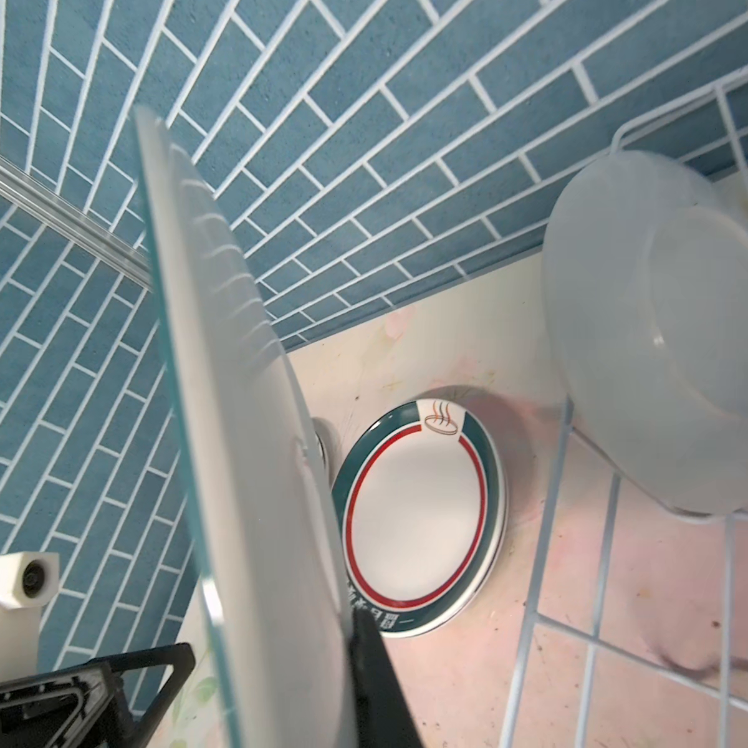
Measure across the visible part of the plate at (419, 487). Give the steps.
Real size ~ 19.2 cm
Opposite edges: (405, 403), (439, 625)
Apparent size = sqrt((439 - 405)**2 + (625 - 403)**2) = 225 px
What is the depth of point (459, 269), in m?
0.531
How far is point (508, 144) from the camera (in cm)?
38.4
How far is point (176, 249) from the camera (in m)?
0.066
